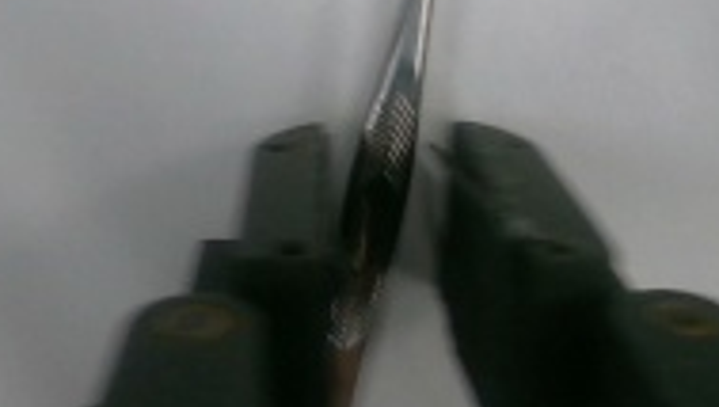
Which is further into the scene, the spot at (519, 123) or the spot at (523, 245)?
spot at (519, 123)
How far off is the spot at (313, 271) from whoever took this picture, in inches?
2.9
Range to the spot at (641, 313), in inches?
2.9
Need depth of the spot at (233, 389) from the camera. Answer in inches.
2.5
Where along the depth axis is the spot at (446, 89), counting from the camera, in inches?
4.2
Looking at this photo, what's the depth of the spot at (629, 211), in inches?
4.3
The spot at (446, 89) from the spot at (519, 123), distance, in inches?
0.4
